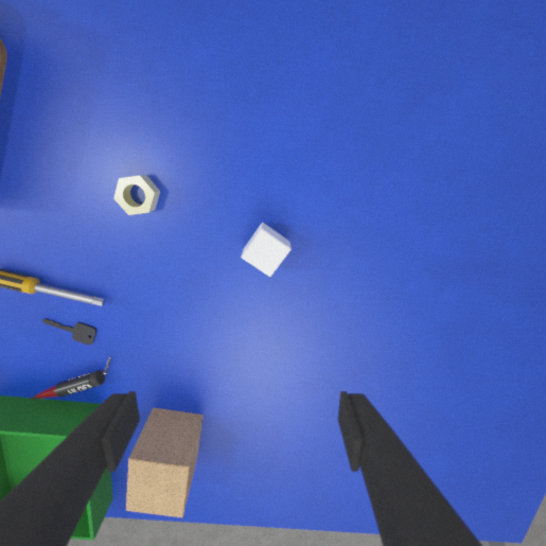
I'd like the distance from the camera to the spot at pixel (327, 423). Give it in inches. Answer in a sentence. The depth of the spot at pixel (327, 423) is 15.5 inches.
How much is the distance from the nut seen at (126, 196) to the spot at pixel (148, 424)? Give it in inches. Answer in a sentence. Taking depth into account, the nut seen at (126, 196) and the spot at pixel (148, 424) are 9.6 inches apart.
Looking at this photo, what's the depth of the cube seen at (266, 249)? Give it in inches. Answer in a sentence. From the viewpoint of this photo, the cube seen at (266, 249) is 11.4 inches away.
Compute the depth of the box seen at (163, 463) in camera coordinates. Give it in inches. Answer in a sentence. The box seen at (163, 463) lies at roughly 12.6 inches from the camera.
Would you say the key seen at (77, 331) lies more than 9 inches from where the camera is? yes
Need depth of the marker seen at (73, 385) from the camera. Give it in inches. Answer in a sentence. The scene depth at the marker seen at (73, 385) is 14.0 inches.
